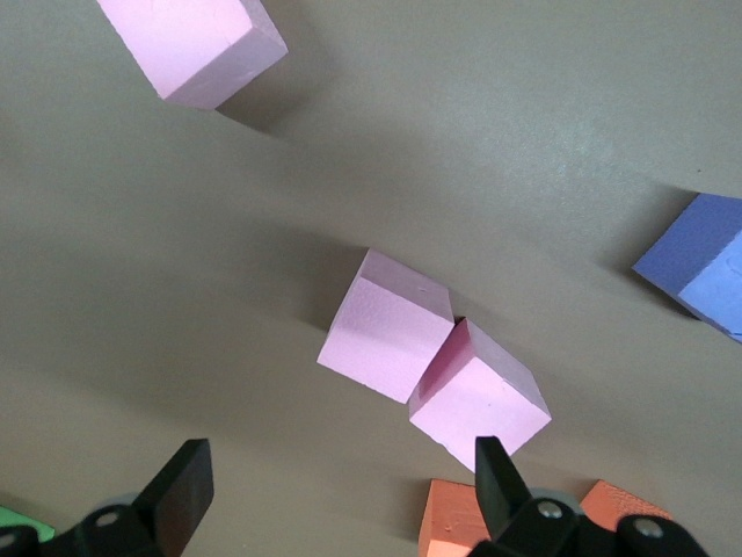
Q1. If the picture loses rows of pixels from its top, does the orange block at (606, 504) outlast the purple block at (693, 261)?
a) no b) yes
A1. b)

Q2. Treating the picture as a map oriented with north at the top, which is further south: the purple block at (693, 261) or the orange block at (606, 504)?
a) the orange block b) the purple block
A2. a)

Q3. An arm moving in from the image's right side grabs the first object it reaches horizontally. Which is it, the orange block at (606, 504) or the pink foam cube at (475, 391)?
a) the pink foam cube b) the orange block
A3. b)

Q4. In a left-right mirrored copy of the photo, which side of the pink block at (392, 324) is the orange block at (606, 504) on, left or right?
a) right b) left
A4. b)

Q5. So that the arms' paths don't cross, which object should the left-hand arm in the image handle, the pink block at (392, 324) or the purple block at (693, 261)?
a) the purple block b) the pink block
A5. b)

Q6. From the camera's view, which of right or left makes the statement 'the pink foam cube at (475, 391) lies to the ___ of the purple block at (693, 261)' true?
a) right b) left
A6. b)

